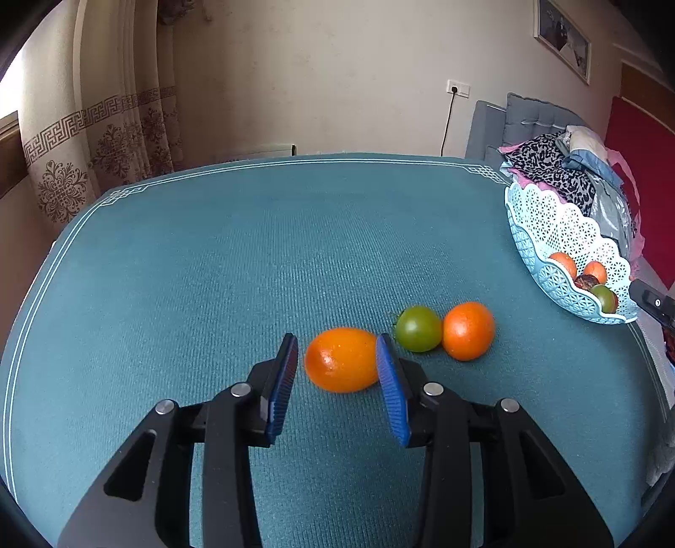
If I'm looking through this camera, how far away is pixel (313, 146) (meters)? Number only. -> 1.254
If I'm looking through this camera, how far away is pixel (357, 120) (meters)? Number only. -> 1.202
If I'm looking through this camera, how far away is pixel (118, 294) (meters)? Number only. -> 0.165
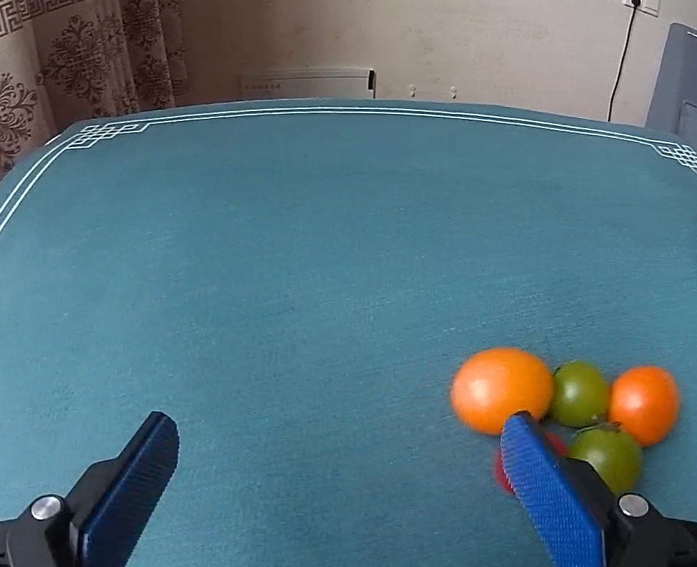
If I'm looking through this camera, how far away is pixel (253, 44) (meters)? Number only. -> 1.175
If I'm looking through this camera, how far away is pixel (675, 122) (meters)? Number only. -> 1.201
If I'm looking through this camera, how far away is pixel (323, 276) (meters)? Number only. -> 0.234
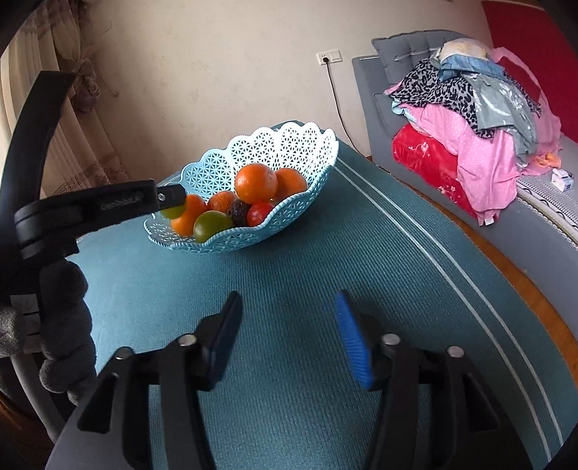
If I'm looking through this camera, how far away is pixel (121, 150) (meters)? Number only. -> 1.127
If I'm looking through this camera, how far away is pixel (307, 340) (meters)? Number only. -> 0.130
If I'm looking through this camera, how far away is pixel (389, 204) (meters)? Number only. -> 0.202
